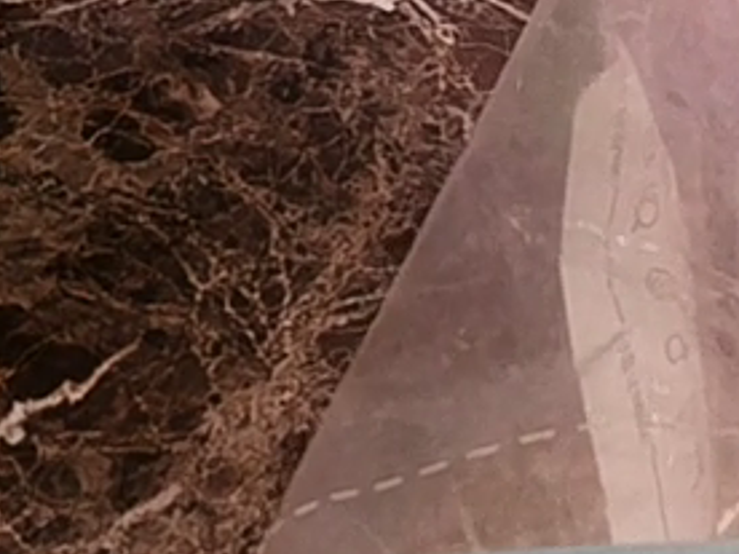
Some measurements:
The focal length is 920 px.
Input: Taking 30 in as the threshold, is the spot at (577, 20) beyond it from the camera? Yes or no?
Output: No
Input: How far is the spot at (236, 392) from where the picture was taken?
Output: Approx. 0.22 m
